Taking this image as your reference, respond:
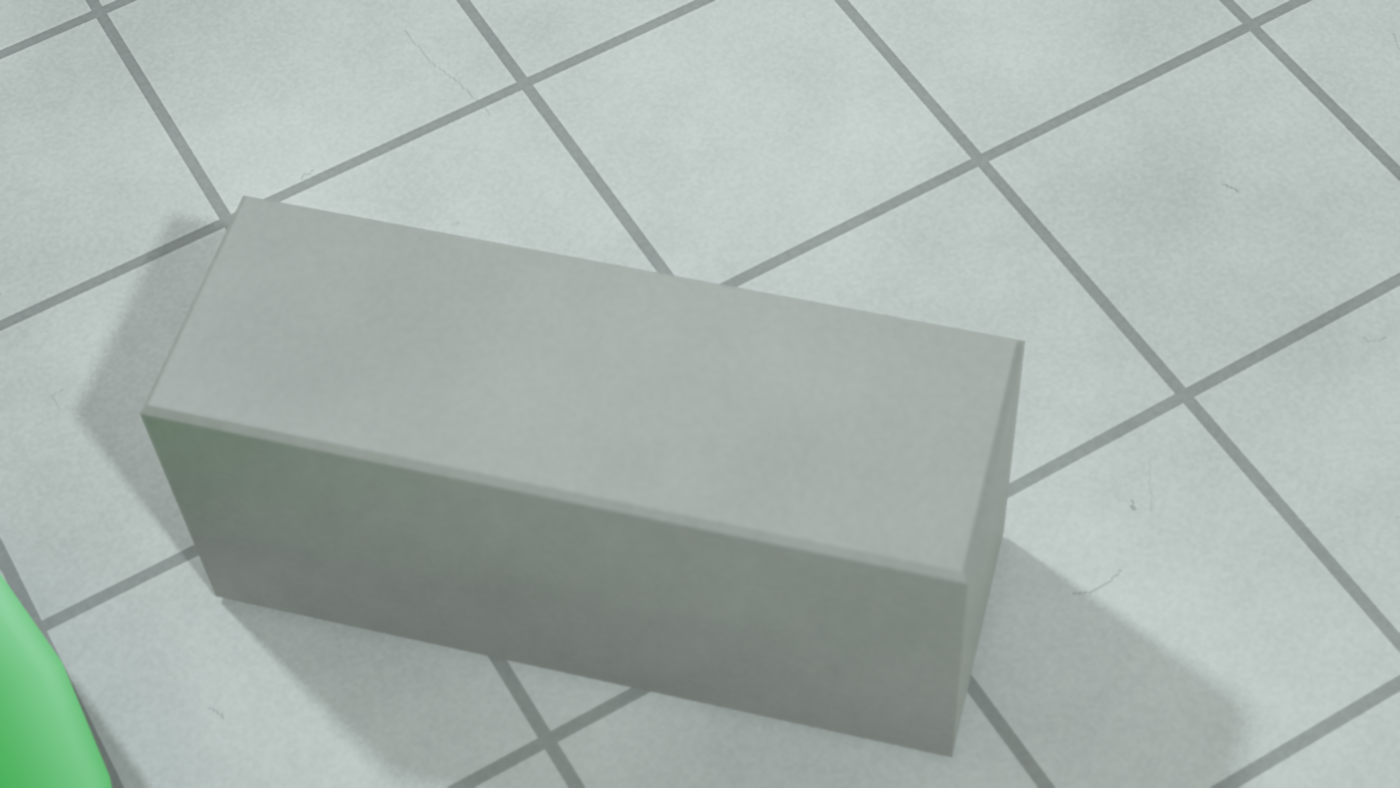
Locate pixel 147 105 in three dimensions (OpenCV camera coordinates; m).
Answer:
(-0.081, -0.042, 0.358)

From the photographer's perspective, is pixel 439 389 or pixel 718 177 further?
pixel 718 177

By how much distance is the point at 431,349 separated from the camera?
0.278m

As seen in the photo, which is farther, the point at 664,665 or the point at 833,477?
the point at 664,665

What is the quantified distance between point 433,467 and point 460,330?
1.8cm

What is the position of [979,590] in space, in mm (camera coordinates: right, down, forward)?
(32, 23, 282)

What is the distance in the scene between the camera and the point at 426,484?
271 millimetres

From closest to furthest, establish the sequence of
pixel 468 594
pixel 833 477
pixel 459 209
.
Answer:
pixel 833 477 < pixel 468 594 < pixel 459 209

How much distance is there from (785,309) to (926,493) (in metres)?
0.029

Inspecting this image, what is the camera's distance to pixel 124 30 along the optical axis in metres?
0.367

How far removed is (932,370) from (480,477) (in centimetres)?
5.2

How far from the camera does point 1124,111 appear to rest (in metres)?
0.349

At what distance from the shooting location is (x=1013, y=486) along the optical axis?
0.314m

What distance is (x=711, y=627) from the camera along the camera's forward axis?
0.281 m

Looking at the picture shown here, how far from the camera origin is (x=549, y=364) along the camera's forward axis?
276 mm

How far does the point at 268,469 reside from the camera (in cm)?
27.8

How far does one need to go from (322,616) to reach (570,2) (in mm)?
109

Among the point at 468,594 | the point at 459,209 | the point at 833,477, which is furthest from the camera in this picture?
the point at 459,209

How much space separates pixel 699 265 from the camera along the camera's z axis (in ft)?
1.106

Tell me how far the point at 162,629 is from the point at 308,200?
70mm

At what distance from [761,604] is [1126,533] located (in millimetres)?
60

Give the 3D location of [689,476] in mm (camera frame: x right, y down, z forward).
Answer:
(-1, 9, 266)
